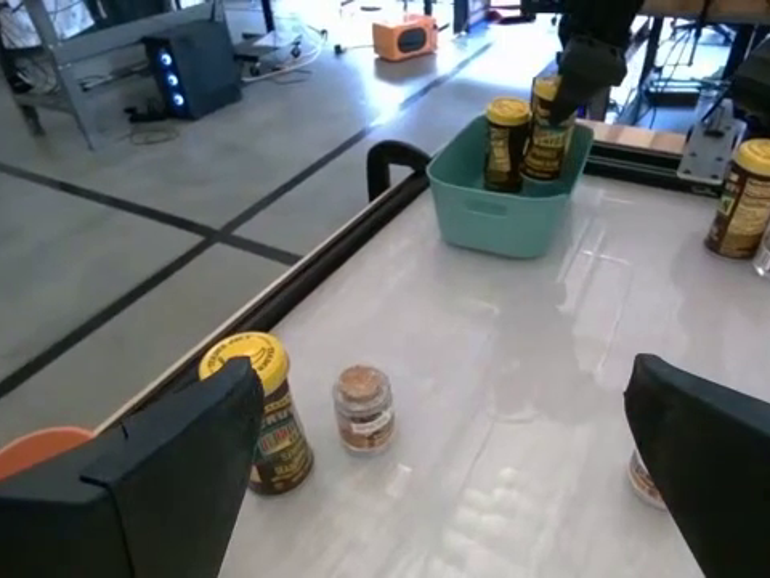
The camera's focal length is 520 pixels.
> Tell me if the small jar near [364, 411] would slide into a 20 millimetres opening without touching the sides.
No.
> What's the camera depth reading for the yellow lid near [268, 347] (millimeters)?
307
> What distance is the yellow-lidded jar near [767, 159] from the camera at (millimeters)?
465
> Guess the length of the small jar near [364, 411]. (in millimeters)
62
